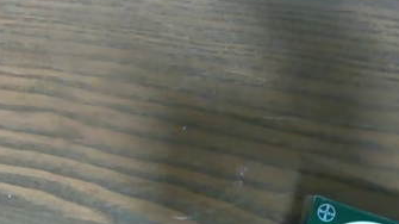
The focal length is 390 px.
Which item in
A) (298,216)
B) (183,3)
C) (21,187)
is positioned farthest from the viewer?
(183,3)

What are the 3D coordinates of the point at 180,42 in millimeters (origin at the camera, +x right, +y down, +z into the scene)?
(-11, -39, 228)

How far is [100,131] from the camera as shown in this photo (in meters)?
0.217

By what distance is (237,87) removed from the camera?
8.47 inches

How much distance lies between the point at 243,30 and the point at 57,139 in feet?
0.399

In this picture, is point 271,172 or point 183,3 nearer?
point 271,172

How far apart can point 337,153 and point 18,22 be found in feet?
0.670

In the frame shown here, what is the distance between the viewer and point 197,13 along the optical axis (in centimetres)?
23.2

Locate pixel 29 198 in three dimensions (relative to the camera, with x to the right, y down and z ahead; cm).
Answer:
(-9.4, 4.8, 21.1)

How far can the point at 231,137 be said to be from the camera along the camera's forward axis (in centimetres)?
20.7

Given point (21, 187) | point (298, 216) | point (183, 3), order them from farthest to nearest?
point (183, 3) → point (21, 187) → point (298, 216)

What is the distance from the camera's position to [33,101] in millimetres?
228

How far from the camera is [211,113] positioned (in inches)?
8.36

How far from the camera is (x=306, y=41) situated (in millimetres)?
219

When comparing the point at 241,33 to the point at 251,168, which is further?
the point at 241,33

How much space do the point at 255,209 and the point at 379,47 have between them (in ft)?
0.365

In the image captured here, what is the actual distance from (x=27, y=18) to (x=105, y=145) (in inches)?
3.88

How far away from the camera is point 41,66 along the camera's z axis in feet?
0.771

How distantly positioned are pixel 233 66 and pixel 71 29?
0.332ft

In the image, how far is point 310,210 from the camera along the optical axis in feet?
0.551

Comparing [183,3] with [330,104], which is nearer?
[330,104]

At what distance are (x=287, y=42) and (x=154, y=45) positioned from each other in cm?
7.6

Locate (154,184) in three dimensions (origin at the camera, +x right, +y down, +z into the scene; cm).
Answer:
(-2.4, 3.9, 20.4)
